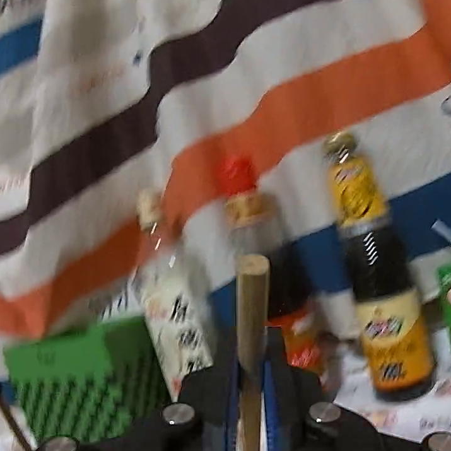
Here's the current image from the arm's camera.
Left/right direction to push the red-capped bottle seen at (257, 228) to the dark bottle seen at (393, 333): right.
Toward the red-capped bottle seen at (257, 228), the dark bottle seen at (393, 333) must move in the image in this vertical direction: up.
